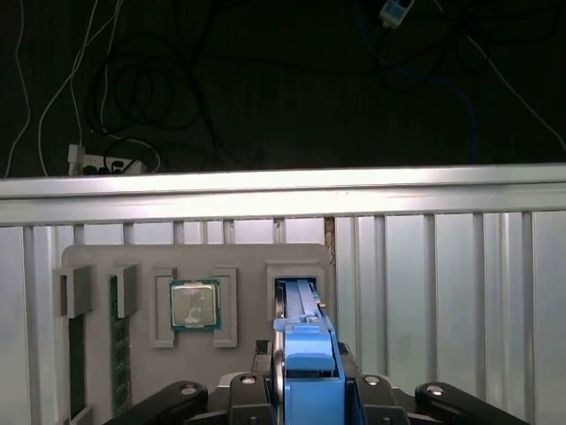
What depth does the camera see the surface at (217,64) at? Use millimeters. 1097mm
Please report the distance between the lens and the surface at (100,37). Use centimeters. 110.4cm
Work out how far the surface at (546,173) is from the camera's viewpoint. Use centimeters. 27.6cm
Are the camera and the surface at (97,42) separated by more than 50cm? yes
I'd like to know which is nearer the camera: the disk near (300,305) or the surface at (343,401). the surface at (343,401)
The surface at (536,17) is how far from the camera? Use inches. 43.5in
